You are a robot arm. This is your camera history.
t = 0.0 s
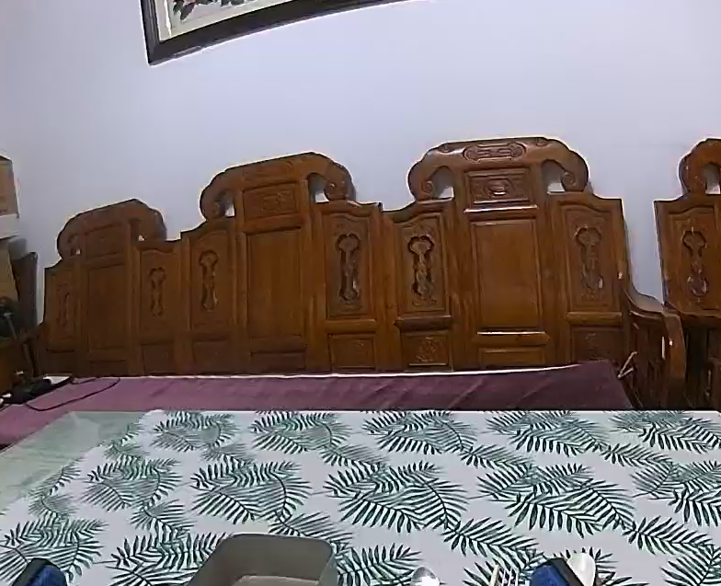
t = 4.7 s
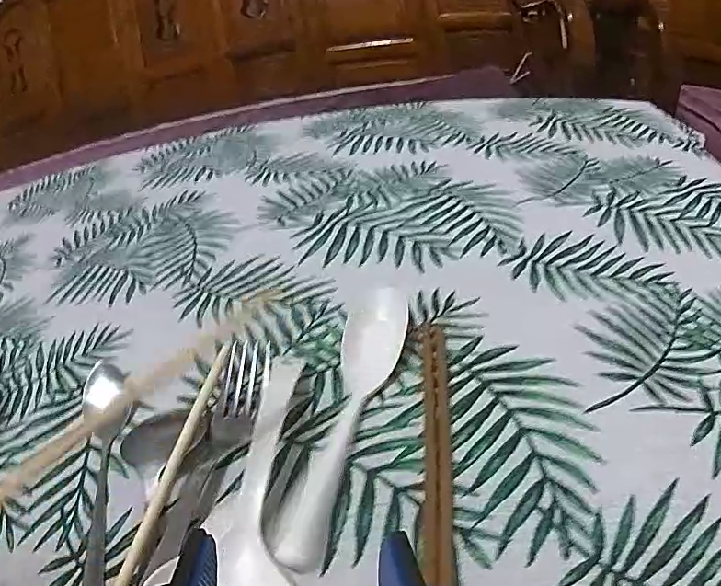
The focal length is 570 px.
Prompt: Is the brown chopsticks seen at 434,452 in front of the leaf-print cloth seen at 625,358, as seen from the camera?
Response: Yes.

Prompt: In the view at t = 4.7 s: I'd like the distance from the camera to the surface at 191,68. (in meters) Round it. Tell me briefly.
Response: Somewhere near 1.3 m.

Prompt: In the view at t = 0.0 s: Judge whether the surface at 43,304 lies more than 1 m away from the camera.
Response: Yes.

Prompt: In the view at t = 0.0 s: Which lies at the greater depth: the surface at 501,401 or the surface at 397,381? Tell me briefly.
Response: The surface at 397,381, by depth.

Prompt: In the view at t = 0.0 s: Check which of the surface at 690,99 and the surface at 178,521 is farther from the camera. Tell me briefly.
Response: The surface at 690,99, by depth.

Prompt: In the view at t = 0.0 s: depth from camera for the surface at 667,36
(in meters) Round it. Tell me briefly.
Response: The camera is 1.4 m from the surface at 667,36.

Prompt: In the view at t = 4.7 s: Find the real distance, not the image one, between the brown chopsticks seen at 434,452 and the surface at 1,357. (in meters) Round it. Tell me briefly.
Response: My estimate is 0.3 m.

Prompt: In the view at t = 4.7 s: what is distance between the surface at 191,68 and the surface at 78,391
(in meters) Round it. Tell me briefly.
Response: About 1.2 m, straight-line.

